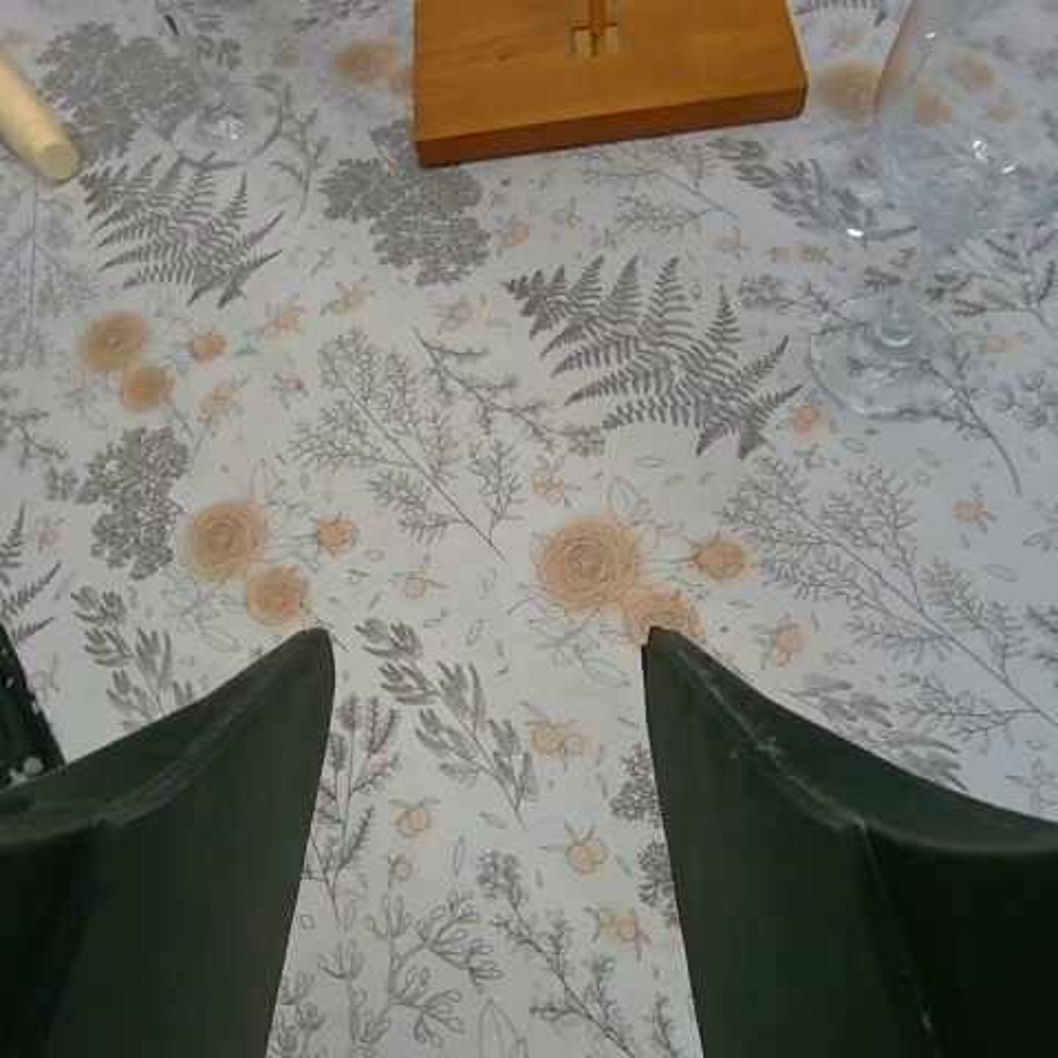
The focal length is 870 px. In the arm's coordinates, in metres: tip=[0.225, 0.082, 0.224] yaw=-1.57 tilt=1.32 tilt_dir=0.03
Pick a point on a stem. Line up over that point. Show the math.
Stem: pixel (898, 329)
Spot straight below the gripper: (557, 820)
Error right in the picture ≈ 0.159 m
Error up in the picture ≈ 0.204 m
Picture right, in the arm's axes = (cos(yaw), sin(yaw)) = (cos(-1.57), sin(-1.57)) = (0.001, -1.000)
Picture up, in the arm's axes = (-sin(yaw), cos(yaw)) = (1.000, 0.001)
Move = error right × picture right + error up × picture up = 0.159 × (0.001, -1.000) + 0.204 × (1.000, 0.001) = (0.204, -0.159) m
Target = tip + move = (0.225, 0.082) + (0.204, -0.159) = (0.429, -0.077) m
Length of the move = √(0.204² + (-0.159)²) = 0.259 m
Lined up before moving (within 0.02 m)? 0.259 ≥ 0.02, so no
